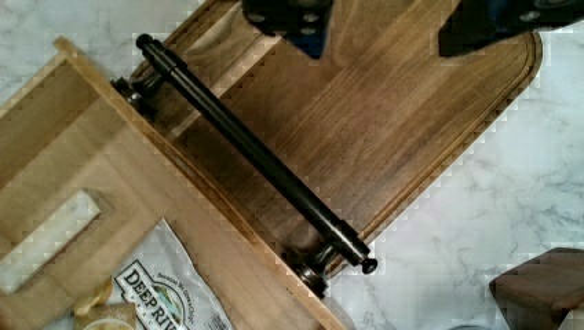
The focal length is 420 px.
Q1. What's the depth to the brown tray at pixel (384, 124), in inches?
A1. 17.7 in.

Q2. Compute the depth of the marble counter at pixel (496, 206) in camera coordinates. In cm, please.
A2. 45.0 cm.

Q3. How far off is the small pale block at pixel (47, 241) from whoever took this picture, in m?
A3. 0.388 m.

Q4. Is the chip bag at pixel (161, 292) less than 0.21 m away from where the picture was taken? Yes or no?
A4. No.

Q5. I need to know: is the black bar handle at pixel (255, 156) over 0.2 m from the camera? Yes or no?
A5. Yes.

